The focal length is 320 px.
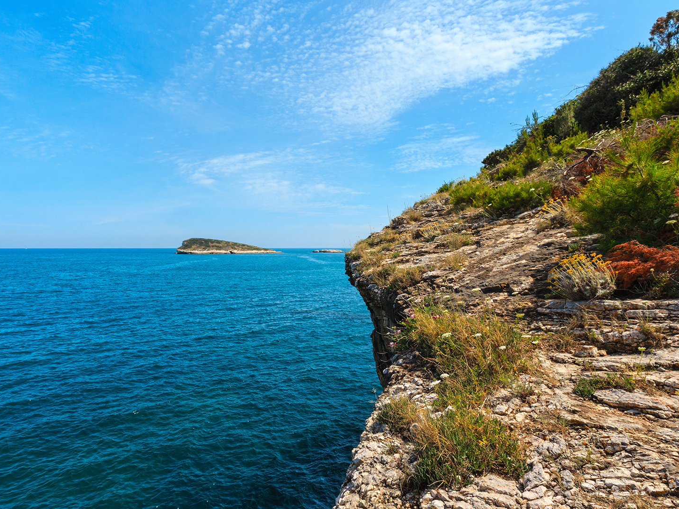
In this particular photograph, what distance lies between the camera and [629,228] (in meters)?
7.00

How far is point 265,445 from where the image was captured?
12.3 meters

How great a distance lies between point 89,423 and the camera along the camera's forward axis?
12.4 meters

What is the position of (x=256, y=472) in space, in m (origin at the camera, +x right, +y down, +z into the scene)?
(-3.06, 7.79, 10.95)

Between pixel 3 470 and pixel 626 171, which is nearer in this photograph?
pixel 626 171

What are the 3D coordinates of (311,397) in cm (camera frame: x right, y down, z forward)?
(-159, 736, 1612)

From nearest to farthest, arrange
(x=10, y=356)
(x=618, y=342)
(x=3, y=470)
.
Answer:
(x=618, y=342) < (x=3, y=470) < (x=10, y=356)

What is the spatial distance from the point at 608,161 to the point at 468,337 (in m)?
7.90

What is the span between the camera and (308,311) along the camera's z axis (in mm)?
35068

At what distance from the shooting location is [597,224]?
7.37 metres

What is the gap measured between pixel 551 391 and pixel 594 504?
177 cm

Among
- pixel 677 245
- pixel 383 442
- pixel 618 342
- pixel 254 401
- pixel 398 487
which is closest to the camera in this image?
pixel 398 487

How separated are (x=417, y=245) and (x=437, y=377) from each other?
25.1 ft

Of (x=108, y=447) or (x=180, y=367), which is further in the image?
(x=180, y=367)

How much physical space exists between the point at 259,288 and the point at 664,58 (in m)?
47.8

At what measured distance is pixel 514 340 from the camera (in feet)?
18.5

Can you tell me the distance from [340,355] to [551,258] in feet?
53.4

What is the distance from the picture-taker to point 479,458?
12.4 ft

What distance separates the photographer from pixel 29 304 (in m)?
33.5

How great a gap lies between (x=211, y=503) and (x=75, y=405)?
31.3 ft

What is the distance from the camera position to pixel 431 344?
20.8 feet

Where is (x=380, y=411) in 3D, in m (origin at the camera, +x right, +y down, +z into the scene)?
(0.60, 2.52, 5.17)

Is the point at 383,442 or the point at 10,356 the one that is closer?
the point at 383,442
